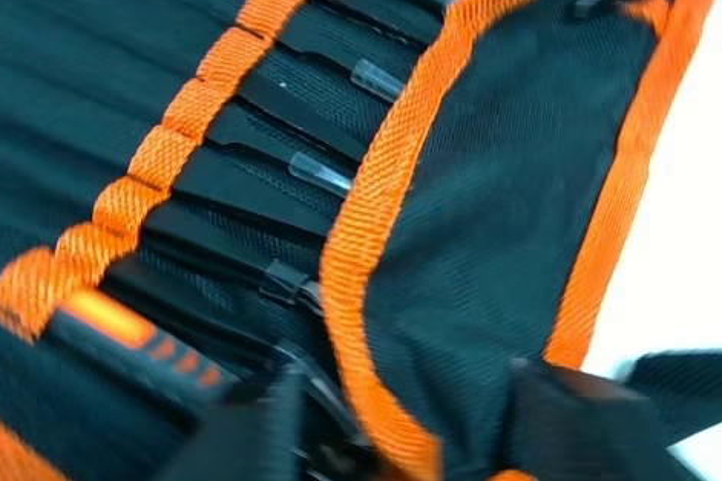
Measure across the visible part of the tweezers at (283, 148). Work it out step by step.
Real size ≈ 3.2 cm
Opposite edges: (214, 119), (350, 176)
Size in pixels = √((350 - 214)² + (176 - 119)²) = 147 px
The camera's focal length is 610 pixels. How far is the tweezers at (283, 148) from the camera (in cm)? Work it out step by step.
Distance = focal length × real size / size in pixels = 610 × 3.2 / 147 = 13.3 cm
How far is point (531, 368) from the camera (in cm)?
9.4
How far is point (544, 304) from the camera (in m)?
0.126
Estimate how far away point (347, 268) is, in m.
0.120
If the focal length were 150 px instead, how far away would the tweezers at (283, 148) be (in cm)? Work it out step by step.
Distance = focal length × real size / size in pixels = 150 × 3.2 / 147 = 3.3 cm
